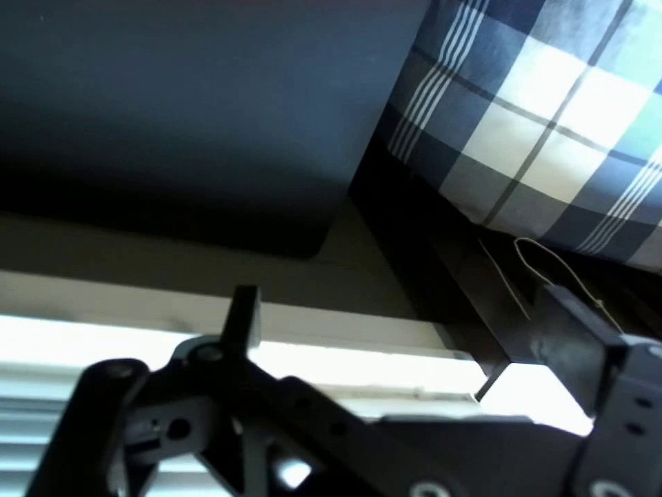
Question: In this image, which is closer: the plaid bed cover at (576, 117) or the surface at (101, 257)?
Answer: The surface at (101, 257)

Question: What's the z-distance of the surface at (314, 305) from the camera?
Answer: 58.2 centimeters

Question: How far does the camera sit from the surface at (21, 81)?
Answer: 44.8 centimeters

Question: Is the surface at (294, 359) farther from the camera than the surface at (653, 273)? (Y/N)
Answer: N

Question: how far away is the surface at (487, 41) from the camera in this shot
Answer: 63.0 centimeters

